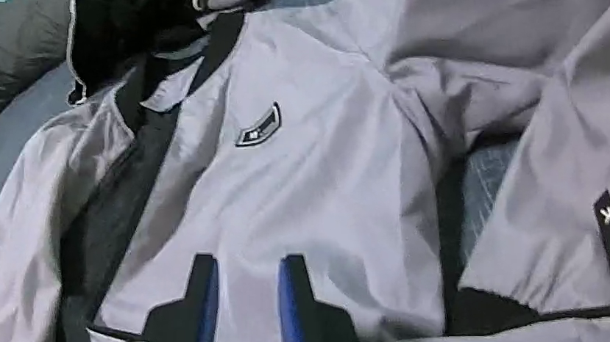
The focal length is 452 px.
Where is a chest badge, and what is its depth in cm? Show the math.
Pixel: (259, 128)
Endpoints: (242, 147), (281, 112)
Apparent size = √((281 − 242)² + (147 − 112)²) = 52 px
Actual size ≈ 3.9 cm
Distance = focal length × actual size / apparent size = 452 × 3.9 / 52 = 33.9 cm
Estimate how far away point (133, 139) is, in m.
0.459
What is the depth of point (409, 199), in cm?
18.4
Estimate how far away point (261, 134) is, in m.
0.330
